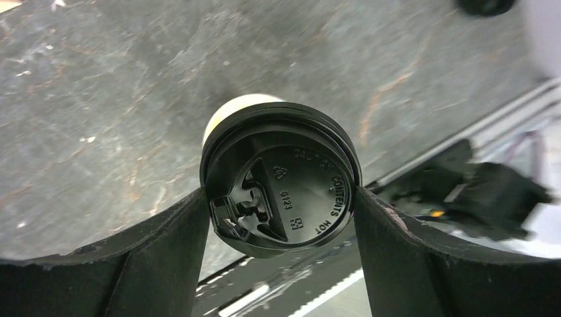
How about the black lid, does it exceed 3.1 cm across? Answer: yes
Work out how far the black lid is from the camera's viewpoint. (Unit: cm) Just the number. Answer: 13.6
